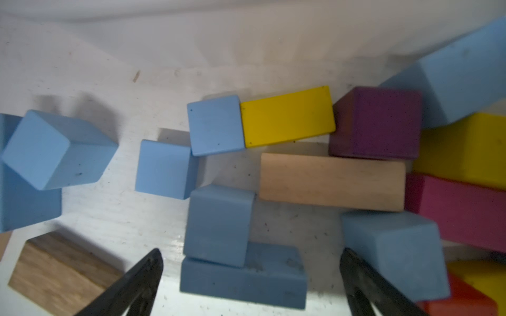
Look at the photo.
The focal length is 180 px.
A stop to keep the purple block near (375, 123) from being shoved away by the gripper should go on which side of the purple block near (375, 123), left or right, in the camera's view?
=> right
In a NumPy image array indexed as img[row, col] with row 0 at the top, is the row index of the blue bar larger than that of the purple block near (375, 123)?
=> yes
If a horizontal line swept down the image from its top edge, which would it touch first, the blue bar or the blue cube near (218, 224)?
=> the blue cube
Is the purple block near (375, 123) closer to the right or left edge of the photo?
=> right
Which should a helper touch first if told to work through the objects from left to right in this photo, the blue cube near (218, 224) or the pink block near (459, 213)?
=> the blue cube
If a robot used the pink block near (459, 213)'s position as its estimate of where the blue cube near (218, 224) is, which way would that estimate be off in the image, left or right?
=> right
